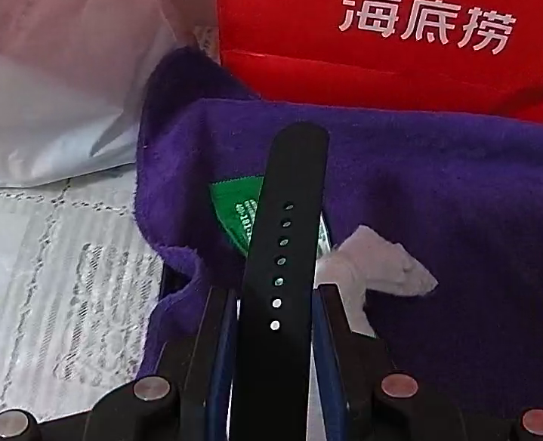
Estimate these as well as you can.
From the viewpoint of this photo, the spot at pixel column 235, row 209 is 24.2 cm away.
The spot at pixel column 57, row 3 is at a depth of 16.4 cm.
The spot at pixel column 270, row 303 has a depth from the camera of 11.7 cm.
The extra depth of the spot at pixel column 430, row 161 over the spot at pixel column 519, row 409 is 6.7 cm.
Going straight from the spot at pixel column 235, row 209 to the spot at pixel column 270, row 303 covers 12.8 cm.
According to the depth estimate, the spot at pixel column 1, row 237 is 23.6 cm from the camera.
